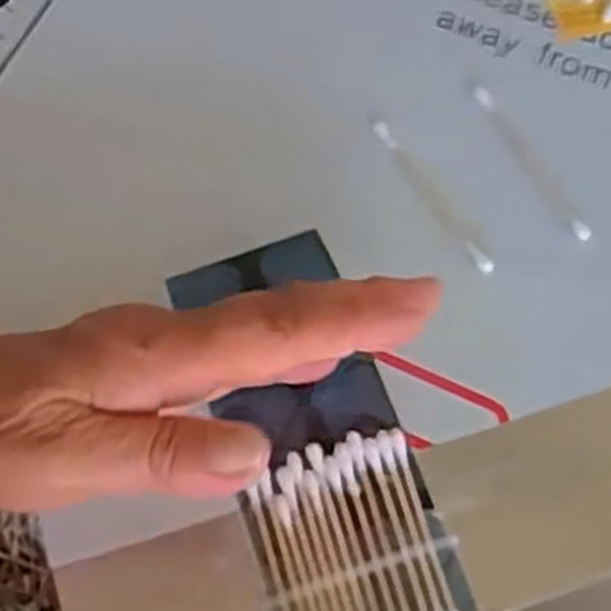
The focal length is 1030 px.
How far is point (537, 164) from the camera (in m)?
0.384
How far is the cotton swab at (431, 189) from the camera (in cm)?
38.4
